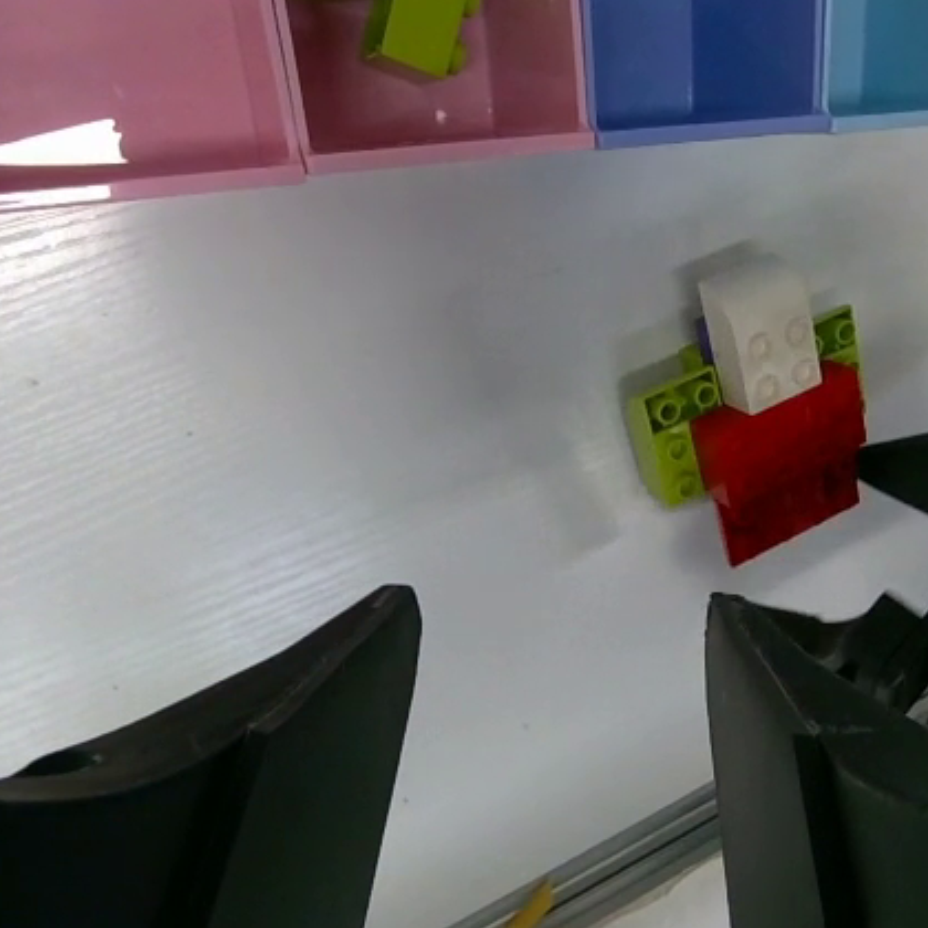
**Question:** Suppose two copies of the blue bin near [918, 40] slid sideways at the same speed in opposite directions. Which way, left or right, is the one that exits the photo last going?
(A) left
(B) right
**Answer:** A

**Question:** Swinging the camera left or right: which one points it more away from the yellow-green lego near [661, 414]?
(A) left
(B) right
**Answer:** A

